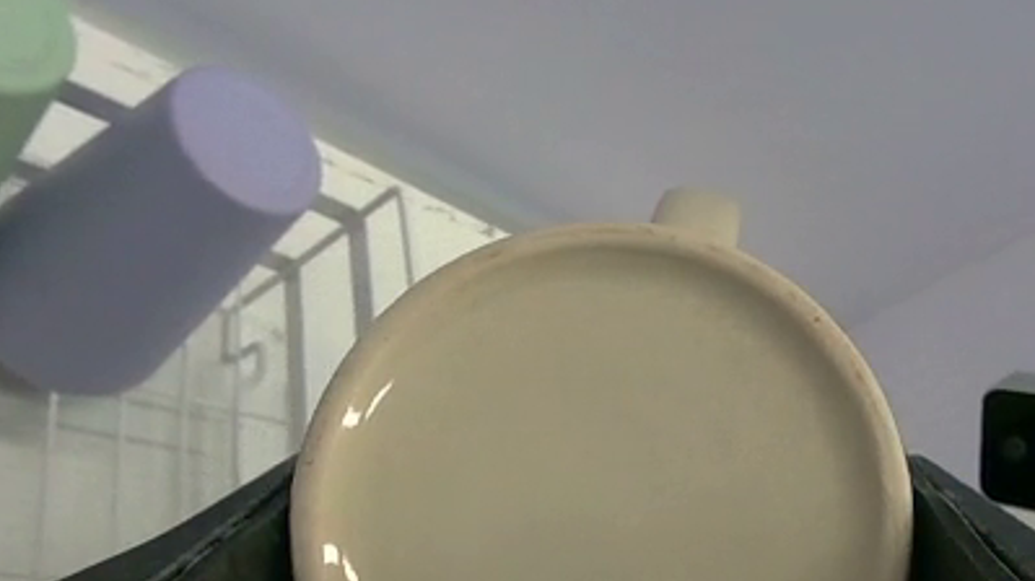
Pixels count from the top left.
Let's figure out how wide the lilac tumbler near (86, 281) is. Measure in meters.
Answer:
0.069 m
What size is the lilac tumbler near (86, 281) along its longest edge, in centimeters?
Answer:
14.4 cm
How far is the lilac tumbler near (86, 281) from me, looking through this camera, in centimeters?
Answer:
35.5 cm
